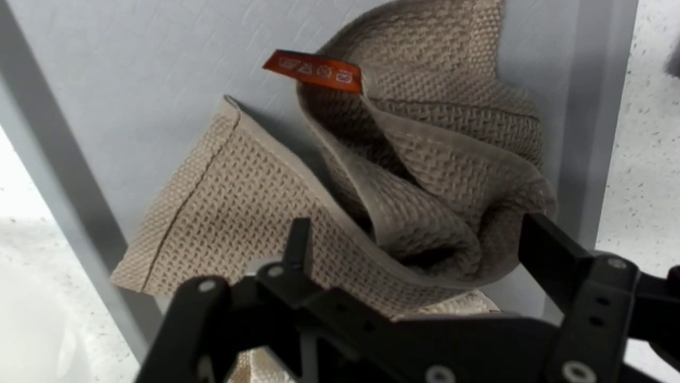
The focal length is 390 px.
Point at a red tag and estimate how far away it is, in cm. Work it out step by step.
Pixel: (310, 68)
Edge pixels: (268, 59), (360, 79)
Apparent span = sqrt((360 - 268)**2 + (79 - 59)**2) = 94 px
Real span ~ 4.1 cm
Distance from the camera = focal length * real span / apparent span = 390 * 4.1 / 94 = 17.0 cm
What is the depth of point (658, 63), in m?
0.22
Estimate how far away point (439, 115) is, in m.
0.17
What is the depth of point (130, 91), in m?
0.19
